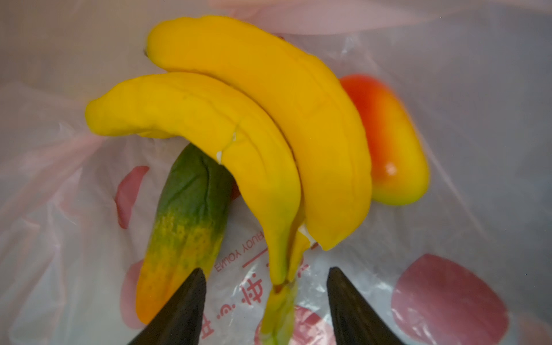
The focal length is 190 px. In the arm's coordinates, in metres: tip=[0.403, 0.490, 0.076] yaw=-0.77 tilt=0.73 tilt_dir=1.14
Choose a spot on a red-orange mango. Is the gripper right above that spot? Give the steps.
Red-orange mango: at (388, 143)
Spot straight below the gripper: (274, 270)
Error right in the picture ≈ 0.065 m
Error up in the picture ≈ 0.064 m
Picture right, in the arm's axes = (cos(yaw), sin(yaw)) = (cos(-0.77), sin(-0.77)) = (0.718, -0.696)
Picture up, in the arm's axes = (-sin(yaw), cos(yaw)) = (0.696, 0.718)
Move = error right × picture right + error up × picture up = 0.065 × (0.718, -0.696) + 0.064 × (0.696, 0.718) = (0.091, 0.001) m
Target = tip + move = (0.403, 0.490) + (0.091, 0.001) = (0.494, 0.491) m
Length of the move = √(0.091² + 0.001²) = 0.091 m
Lined up (within 0.02 m)? 0.091 ≥ 0.02, so no
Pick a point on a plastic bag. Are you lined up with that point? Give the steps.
Plastic bag: at (477, 134)
Spot straight below the gripper: (274, 270)
Error right in the picture ≈ 0.128 m
Error up in the picture ≈ 0.076 m
Picture right, in the arm's axes = (cos(yaw), sin(yaw)) = (cos(-0.77), sin(-0.77)) = (0.718, -0.696)
Picture up, in the arm's axes = (-sin(yaw), cos(yaw)) = (0.696, 0.718)
Move = error right × picture right + error up × picture up = 0.128 × (0.718, -0.696) + 0.076 × (0.696, 0.718) = (0.145, -0.035) m
Target = tip + move = (0.403, 0.490) + (0.145, -0.035) = (0.548, 0.455) m
Length of the move = √(0.145² + (-0.035)²) = 0.149 m
Lined up (within 0.02 m)? 0.149 ≥ 0.02, so no
